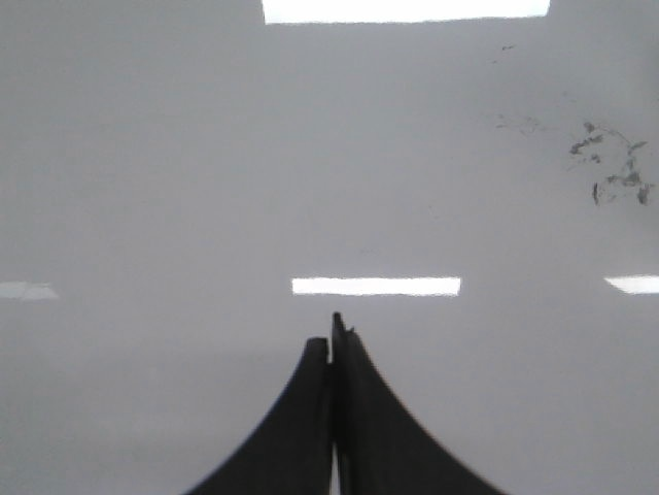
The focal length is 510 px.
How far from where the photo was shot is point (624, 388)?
0.327m

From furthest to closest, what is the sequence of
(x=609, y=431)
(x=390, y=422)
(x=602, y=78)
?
(x=602, y=78)
(x=609, y=431)
(x=390, y=422)

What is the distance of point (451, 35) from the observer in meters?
0.365

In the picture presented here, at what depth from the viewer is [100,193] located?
34.8 centimetres

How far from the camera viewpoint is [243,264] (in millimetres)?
340

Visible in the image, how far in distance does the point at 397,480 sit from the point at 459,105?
0.329 m

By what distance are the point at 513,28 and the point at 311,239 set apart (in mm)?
210

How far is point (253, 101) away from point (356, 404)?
30.5 cm

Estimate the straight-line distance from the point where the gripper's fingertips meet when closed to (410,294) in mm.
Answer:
226

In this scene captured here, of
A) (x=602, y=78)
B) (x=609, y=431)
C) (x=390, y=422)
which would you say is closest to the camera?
(x=390, y=422)

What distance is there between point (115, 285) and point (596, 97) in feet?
1.161

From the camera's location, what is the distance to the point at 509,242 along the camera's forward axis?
13.45 inches

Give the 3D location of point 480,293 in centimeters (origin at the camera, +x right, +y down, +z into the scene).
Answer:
(10.2, 3.8, 33.6)

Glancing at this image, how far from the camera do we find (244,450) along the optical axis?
72mm

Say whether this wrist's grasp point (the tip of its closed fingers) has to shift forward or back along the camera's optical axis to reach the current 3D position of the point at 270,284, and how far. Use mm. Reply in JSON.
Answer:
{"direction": "forward", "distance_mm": 221}

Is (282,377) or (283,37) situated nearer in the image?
(282,377)

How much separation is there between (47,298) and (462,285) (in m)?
0.275

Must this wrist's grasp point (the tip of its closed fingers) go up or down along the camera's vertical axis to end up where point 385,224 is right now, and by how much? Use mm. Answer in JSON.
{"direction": "up", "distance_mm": 40}

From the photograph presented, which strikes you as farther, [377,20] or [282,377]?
[377,20]

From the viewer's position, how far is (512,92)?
1.177ft

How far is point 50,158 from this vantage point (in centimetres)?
35.3

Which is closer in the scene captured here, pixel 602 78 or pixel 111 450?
pixel 111 450

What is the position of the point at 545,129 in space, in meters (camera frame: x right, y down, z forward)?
(0.152, -0.074, 0.355)

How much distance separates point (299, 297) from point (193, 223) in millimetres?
88

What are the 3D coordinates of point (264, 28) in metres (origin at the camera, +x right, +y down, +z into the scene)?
(-0.045, -0.148, 0.365)

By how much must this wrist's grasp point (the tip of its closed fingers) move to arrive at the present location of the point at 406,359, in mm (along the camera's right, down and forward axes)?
(49, 48, 213)

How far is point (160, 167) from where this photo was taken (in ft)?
1.151
